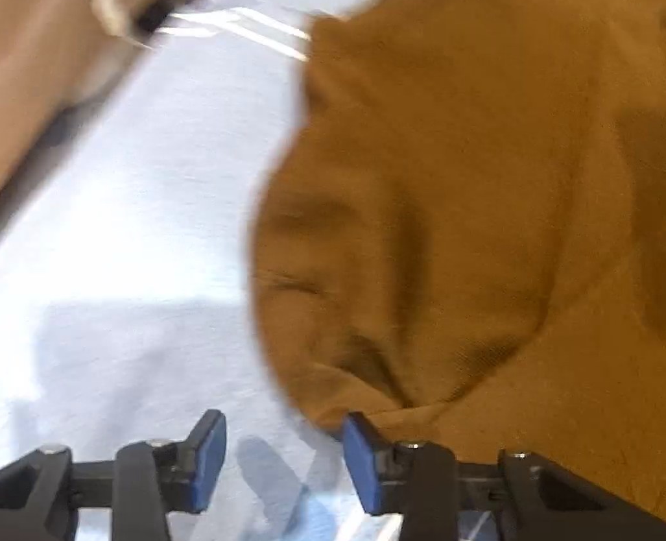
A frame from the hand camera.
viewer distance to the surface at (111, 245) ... 229 millimetres
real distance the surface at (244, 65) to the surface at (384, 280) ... 170 millimetres
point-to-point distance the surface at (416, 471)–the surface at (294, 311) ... 88 millimetres
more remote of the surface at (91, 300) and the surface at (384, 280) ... the surface at (91, 300)
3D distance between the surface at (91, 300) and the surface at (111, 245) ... 30 millimetres
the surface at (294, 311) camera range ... 166 millimetres
